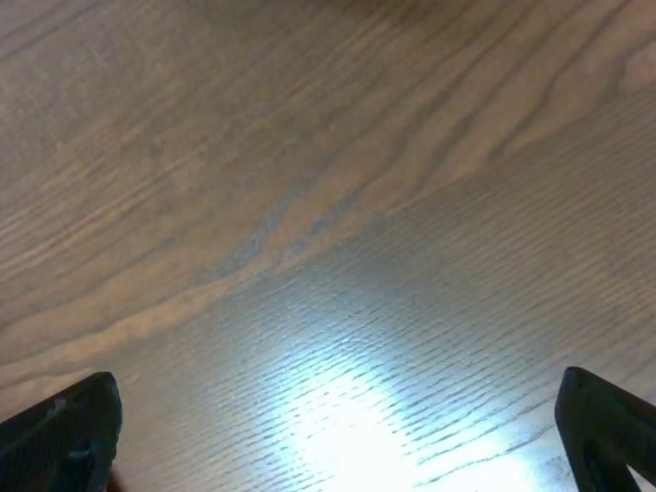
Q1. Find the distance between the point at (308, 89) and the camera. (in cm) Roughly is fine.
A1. Roughly 25 cm.

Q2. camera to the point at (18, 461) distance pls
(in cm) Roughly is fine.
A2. Roughly 7 cm.

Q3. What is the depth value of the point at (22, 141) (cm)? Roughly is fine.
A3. Roughly 28 cm.

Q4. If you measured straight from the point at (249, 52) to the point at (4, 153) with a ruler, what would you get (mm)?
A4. Roughly 170 mm.

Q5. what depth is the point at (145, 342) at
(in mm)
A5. Roughly 289 mm.

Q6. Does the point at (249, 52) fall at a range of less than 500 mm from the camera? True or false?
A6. True.

